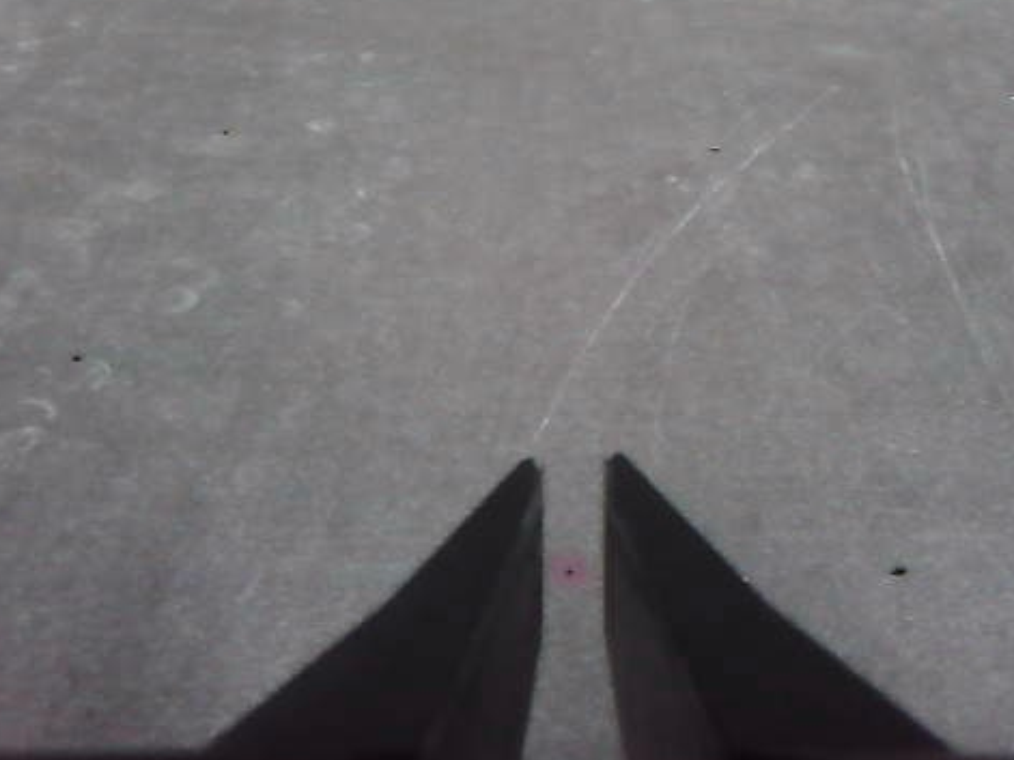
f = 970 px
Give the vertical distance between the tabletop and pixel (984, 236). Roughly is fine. 0.00 meters
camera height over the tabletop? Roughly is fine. 0.21 meters
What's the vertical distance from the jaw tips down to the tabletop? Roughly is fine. 0.12 meters
